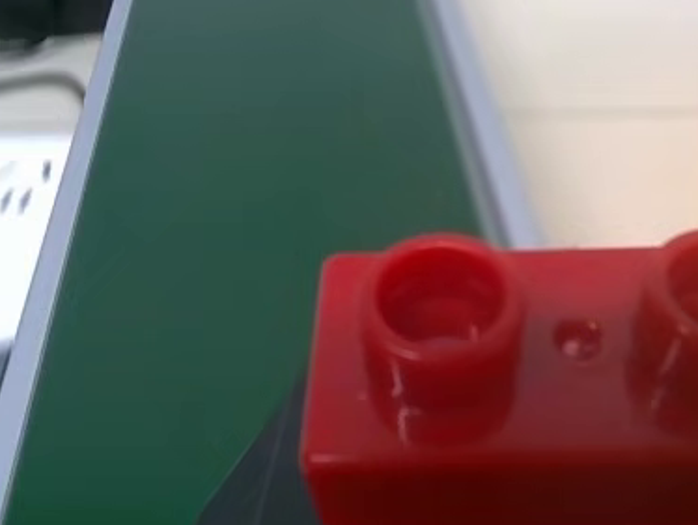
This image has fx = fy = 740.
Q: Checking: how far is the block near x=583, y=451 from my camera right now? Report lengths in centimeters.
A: 5.2cm
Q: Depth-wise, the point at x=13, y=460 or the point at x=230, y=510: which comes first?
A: the point at x=230, y=510
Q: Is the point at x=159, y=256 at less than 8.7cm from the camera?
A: nope
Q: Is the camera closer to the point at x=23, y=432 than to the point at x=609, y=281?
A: nope
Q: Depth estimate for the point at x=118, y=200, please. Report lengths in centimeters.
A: 17.0cm
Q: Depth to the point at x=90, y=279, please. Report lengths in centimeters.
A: 15.4cm
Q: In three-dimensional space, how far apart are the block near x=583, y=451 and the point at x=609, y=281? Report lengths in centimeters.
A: 1.7cm
